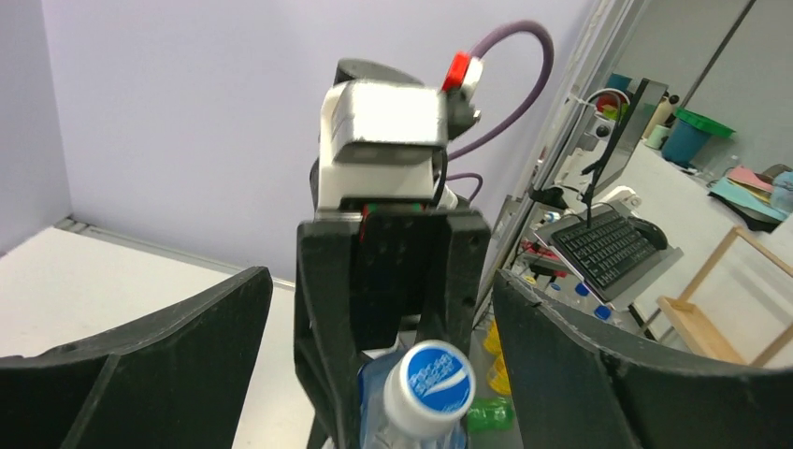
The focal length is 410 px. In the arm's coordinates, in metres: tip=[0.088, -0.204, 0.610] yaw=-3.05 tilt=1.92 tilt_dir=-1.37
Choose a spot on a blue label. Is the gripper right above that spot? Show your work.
Blue label: pixel (439, 379)
Going straight down, the gripper lands at: (343, 379)
Offset right in the picture ~ 0.030 m
Offset up in the picture ~ -0.020 m
Picture right, in the arm's axes = (cos(yaw), sin(yaw)) = (cos(-3.05), sin(-3.05)) = (-0.996, -0.091)
Picture up, in the arm's axes = (-sin(yaw), cos(yaw)) = (0.091, -0.996)
Move = offset right * picture right + offset up * picture up = 0.030 * (-0.996, -0.091) + (-0.020) * (0.091, -0.996) = (-0.032, 0.017) m
New position = tip + move = (0.088, -0.204) + (-0.032, 0.017) = (0.056, -0.187) m
Length of the move = sqrt((-0.032)**2 + 0.017**2) = 0.036 m
Lined up (within 0.02 m)? 0.036 >= 0.02, so no
